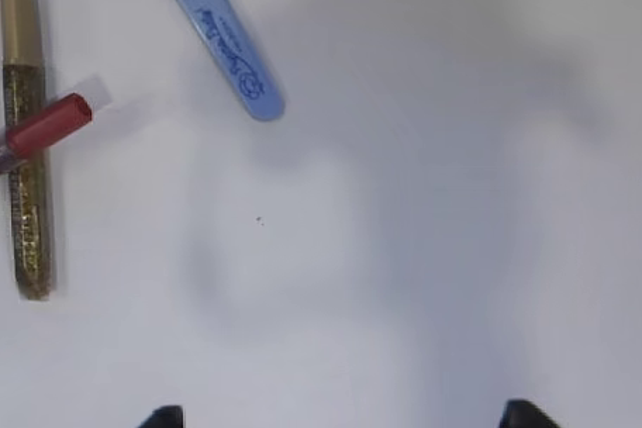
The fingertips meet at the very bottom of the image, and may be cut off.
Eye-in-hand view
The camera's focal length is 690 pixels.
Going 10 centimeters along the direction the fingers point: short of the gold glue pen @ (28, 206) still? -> Yes
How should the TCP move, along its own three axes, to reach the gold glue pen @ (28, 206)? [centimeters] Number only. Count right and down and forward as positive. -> [-12.7, 2.1, 18.2]
